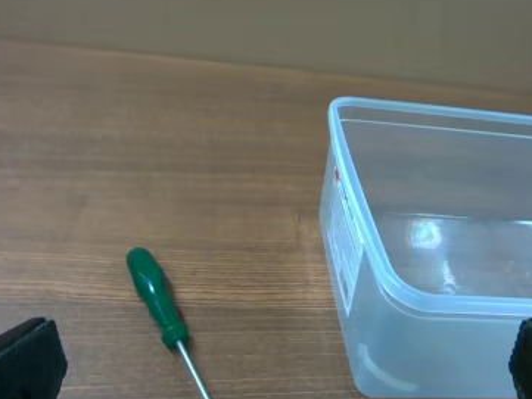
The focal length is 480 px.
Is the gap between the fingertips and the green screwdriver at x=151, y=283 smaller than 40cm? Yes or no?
Yes
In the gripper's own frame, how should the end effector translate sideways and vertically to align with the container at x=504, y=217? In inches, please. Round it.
It's 7in to the right and 5in down in the gripper's frame.
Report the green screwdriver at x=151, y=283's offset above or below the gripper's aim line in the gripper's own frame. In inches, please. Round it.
Move 4in down.
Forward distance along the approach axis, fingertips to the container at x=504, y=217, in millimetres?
That'd be 274mm.
